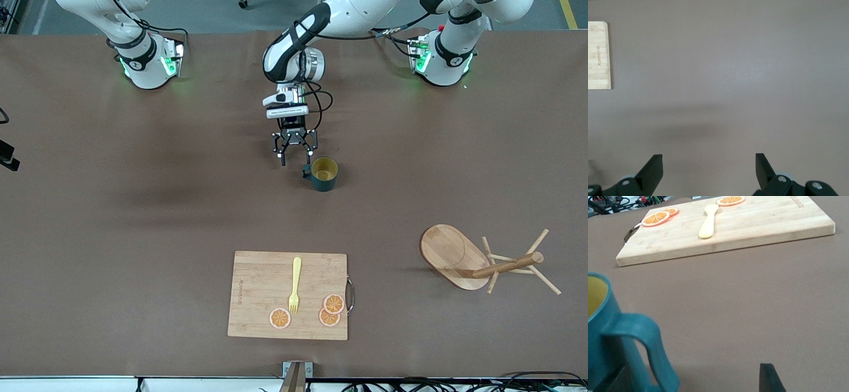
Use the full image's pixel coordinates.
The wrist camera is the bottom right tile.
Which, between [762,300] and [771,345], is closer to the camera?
[771,345]

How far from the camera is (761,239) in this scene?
0.386 meters

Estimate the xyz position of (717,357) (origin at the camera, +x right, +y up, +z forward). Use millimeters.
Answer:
(-1, -55, 235)

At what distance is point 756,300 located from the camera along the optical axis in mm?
289

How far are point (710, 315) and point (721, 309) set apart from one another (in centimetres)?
1.4

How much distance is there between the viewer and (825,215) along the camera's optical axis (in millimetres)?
399

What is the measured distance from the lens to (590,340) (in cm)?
14.6

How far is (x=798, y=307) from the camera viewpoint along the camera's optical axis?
26.9cm

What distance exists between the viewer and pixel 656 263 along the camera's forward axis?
0.404 metres

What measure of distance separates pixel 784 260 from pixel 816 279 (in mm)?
59

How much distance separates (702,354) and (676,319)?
6.1 cm

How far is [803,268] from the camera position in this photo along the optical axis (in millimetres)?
325

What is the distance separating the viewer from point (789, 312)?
266 mm

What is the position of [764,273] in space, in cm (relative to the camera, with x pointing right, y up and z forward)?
(5.7, 2.5, 32.9)

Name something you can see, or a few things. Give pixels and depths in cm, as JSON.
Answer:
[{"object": "cutting board", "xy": [764, 224], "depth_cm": 41.4}]

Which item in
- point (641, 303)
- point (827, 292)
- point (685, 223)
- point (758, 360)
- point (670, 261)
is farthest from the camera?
point (685, 223)

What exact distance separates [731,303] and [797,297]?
0.069 m

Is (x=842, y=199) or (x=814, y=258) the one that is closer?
(x=814, y=258)
